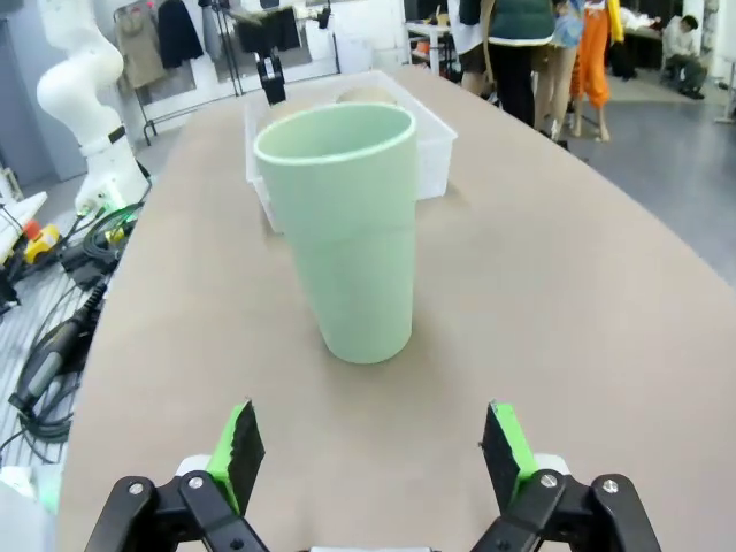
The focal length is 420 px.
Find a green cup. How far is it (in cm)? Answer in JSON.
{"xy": [345, 230], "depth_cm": 20.5}
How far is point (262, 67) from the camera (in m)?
0.500
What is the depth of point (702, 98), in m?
3.554
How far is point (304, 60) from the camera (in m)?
3.668
